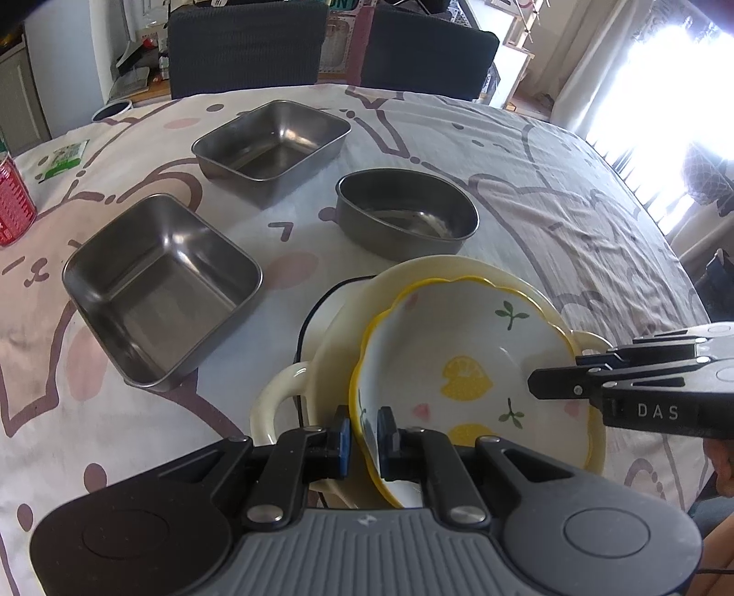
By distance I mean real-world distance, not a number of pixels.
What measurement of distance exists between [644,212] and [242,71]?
992mm

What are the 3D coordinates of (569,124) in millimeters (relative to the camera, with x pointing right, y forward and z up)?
(1659, 2029, 1717)

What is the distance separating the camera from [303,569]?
4.8 centimetres

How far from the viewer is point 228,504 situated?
0.238 ft

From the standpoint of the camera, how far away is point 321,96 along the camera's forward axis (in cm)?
41.7

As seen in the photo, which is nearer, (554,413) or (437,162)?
(554,413)

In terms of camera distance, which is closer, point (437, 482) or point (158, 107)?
point (437, 482)

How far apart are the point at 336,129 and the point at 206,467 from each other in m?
0.348

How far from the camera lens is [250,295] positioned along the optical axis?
0.198m

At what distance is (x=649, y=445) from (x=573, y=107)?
2.901m

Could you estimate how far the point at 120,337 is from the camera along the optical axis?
20.7 centimetres

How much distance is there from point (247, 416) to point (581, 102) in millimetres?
3083

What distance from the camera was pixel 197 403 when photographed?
20.4 cm

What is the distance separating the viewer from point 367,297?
17.9 cm

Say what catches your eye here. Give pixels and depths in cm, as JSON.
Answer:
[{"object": "cream dish", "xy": [348, 321], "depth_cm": 17.2}]

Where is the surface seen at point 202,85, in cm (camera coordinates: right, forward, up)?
(-41.5, 62.5, 63.6)

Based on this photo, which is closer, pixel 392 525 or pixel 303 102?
pixel 392 525

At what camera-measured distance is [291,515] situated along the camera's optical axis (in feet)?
0.205
